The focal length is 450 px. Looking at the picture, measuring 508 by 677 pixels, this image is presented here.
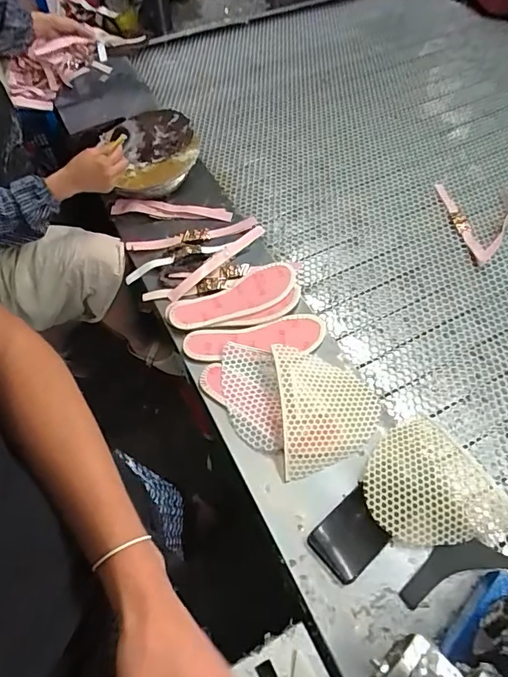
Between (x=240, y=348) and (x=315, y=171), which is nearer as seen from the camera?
(x=240, y=348)

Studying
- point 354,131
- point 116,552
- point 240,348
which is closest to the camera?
point 116,552

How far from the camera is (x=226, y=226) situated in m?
0.927

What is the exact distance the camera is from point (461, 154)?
108.8 cm

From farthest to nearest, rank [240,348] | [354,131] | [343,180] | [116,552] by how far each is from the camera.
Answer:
[354,131]
[343,180]
[240,348]
[116,552]

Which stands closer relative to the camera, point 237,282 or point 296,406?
point 296,406

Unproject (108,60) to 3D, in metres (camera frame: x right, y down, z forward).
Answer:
(-0.416, -0.793, 1.274)

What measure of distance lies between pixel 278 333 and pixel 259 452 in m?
0.213

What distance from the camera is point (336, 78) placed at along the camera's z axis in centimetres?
125.0

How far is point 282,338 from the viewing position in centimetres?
77.8

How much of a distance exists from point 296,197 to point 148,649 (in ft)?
3.021

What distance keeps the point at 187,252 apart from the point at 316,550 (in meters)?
0.578

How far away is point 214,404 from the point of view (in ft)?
2.362

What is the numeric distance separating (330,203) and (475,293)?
0.369 meters

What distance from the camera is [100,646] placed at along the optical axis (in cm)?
37.3

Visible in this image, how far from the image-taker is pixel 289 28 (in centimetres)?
148.3

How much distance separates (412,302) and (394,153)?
0.467 meters

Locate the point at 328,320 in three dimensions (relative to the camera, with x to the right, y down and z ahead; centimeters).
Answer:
(13.9, -3.4, 83.3)

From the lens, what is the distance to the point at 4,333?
0.338 m

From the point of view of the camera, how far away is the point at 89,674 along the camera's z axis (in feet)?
1.187

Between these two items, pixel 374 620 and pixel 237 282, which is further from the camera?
pixel 237 282

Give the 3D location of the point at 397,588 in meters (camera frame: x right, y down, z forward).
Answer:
(0.186, 0.323, 0.576)

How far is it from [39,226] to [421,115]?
992mm
